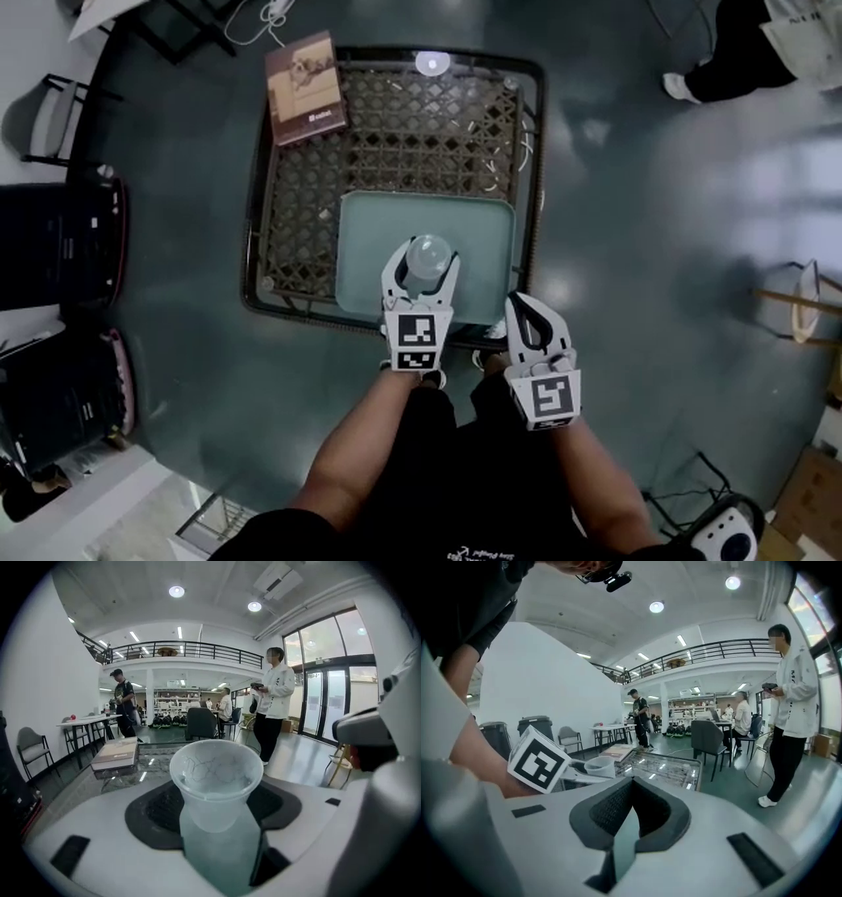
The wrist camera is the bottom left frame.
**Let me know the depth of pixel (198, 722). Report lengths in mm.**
1333 mm

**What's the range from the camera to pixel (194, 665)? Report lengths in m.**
3.522 m

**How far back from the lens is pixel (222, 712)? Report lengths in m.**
2.381 m

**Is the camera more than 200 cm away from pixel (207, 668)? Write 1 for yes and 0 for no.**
1

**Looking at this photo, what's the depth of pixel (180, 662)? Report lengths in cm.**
335.3 cm

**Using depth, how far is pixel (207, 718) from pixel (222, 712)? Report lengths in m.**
1.173 m

